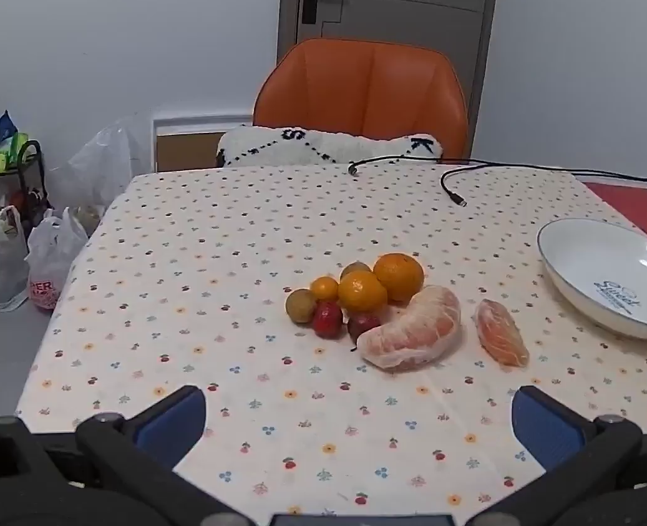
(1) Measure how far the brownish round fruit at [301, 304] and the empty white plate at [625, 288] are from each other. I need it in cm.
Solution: approx. 33.7 centimeters
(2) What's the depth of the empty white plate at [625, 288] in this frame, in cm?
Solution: approx. 41.0 centimeters
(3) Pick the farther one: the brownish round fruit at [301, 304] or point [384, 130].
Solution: point [384, 130]
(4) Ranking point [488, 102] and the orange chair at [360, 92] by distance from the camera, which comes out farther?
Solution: point [488, 102]
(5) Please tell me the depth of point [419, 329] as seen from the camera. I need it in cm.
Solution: approx. 31.9 centimeters
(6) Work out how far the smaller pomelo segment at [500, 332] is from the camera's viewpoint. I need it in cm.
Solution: approx. 32.5 centimeters
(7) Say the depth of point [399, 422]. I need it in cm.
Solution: approx. 27.5 centimeters
